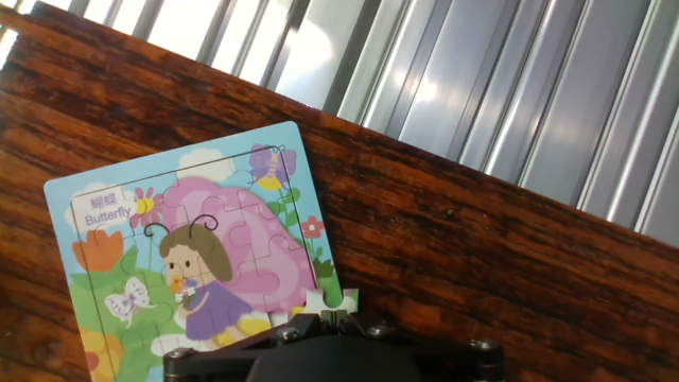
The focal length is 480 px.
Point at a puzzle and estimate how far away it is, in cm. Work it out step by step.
Location: (189, 228)
Opposite edges: (69, 289), (322, 225)
Apparent size = √((322 − 69)² + (289 − 225)²) = 261 px
Real size ≈ 14.4 cm
Depth = focal length × real size / apparent size = 480 × 14.4 / 261 = 26.5 cm
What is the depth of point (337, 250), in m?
0.280
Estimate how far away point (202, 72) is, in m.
0.279
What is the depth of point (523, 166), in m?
0.288
